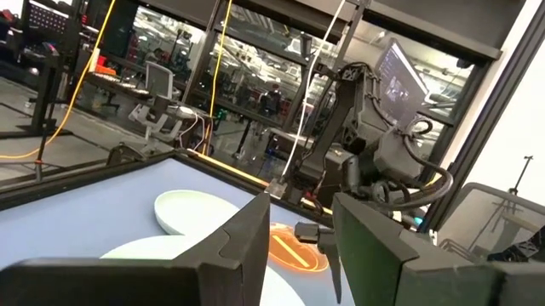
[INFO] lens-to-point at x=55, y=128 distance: 262 centimetres.
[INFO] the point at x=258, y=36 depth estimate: 337 centimetres.
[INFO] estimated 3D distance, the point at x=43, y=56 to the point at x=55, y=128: 93 centimetres.
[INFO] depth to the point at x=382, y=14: 288 centimetres.
